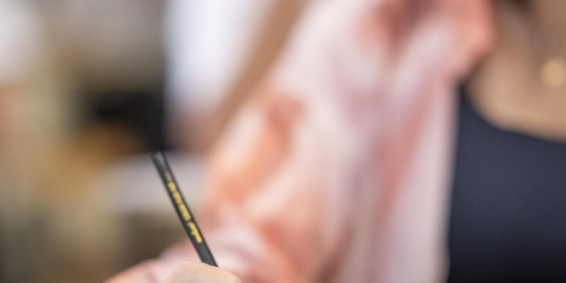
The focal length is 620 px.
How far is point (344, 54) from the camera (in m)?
0.520
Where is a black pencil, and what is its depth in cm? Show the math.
Position in the image: (183, 208)
Opposite edges: (154, 152), (211, 265)
Apparent size = √((211 - 154)² + (265 - 152)²) = 127 px
Physical size ≈ 7.5 cm
Depth = focal length · physical size / apparent size = 620 · 7.5 / 127 = 36.6 cm
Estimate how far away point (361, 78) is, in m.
0.522
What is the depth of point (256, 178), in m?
0.492
